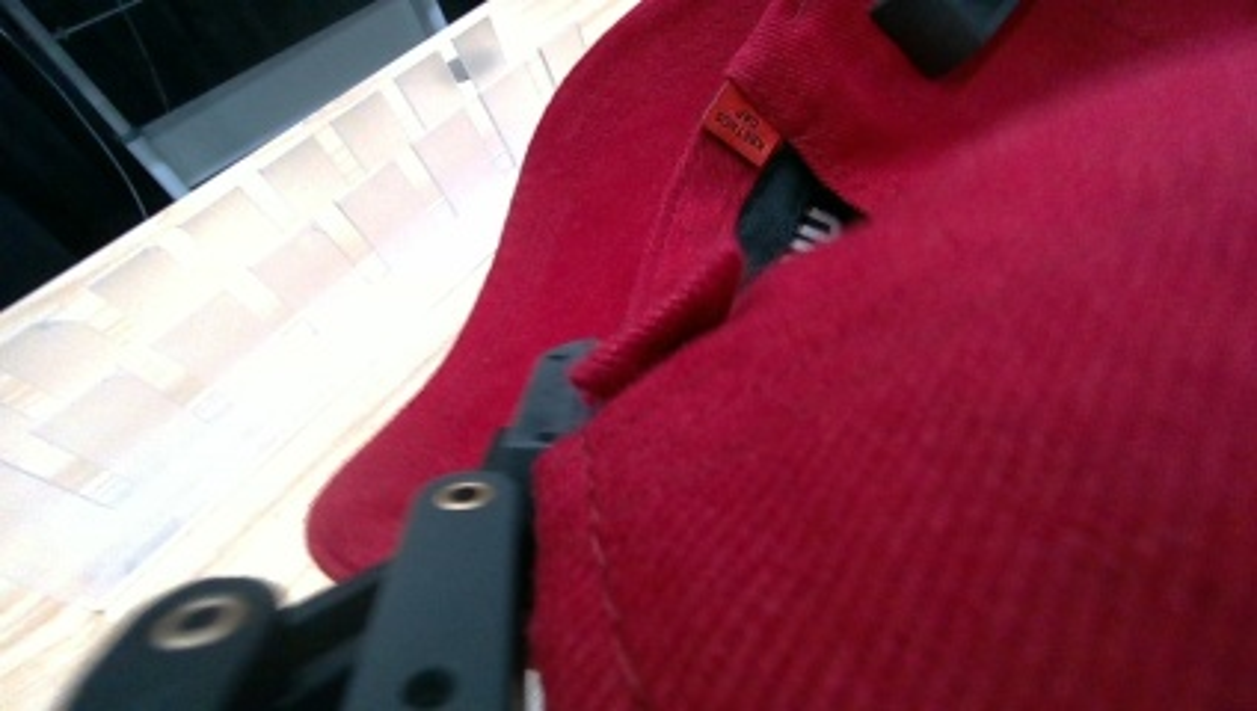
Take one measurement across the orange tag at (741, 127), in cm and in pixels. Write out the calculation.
Real size: about 1.9 cm
Endpoints: (715, 101), (770, 156)
Apparent size = sqrt((770 - 715)^2 + (156 - 101)^2) = 78 px
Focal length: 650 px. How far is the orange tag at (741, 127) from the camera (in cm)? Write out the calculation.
Depth = focal length * real size / apparent size = 650 * 1.9 / 78 = 15.8 cm
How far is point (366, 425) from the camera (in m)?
0.29
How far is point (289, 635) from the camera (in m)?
0.07
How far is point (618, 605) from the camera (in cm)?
6.6
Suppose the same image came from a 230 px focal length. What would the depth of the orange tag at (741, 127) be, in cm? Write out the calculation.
Depth = focal length * real size / apparent size = 230 * 1.9 / 78 = 5.6 cm
